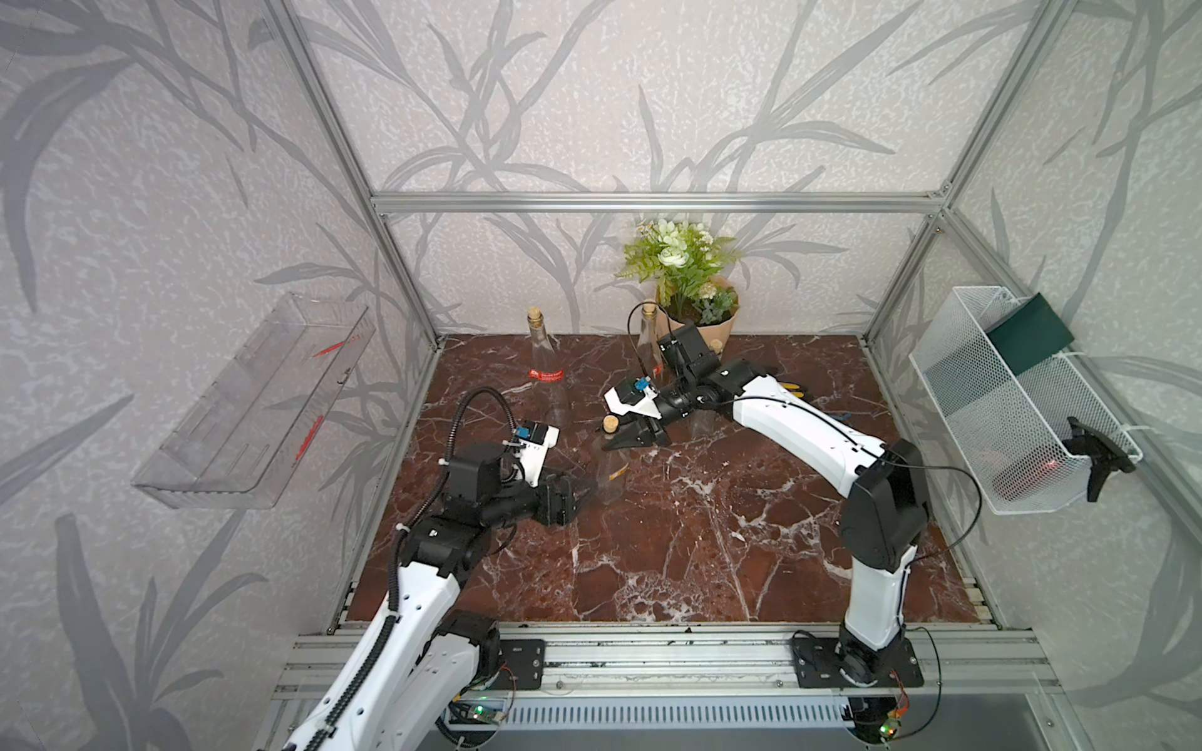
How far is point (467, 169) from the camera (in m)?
0.929
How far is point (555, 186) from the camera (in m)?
0.957
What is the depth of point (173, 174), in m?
0.572
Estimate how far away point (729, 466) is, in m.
0.990
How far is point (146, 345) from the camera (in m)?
0.538
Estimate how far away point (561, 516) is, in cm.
65.9
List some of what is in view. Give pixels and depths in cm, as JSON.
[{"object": "black spray bottle trigger", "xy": [1107, 455], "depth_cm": 55.2}, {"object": "green artificial plant", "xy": [687, 262], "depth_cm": 96.0}, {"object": "dark green card", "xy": [1026, 337], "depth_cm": 74.2}]
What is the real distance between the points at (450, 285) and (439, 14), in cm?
55.8
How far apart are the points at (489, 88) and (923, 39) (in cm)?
74.1
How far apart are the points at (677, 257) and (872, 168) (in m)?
0.433
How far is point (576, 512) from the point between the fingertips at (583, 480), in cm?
8.0
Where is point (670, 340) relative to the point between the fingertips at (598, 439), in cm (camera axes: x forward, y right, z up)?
-5.2, 11.1, 15.3
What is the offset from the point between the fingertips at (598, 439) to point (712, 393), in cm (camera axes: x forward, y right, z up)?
-10.3, 16.4, 7.7
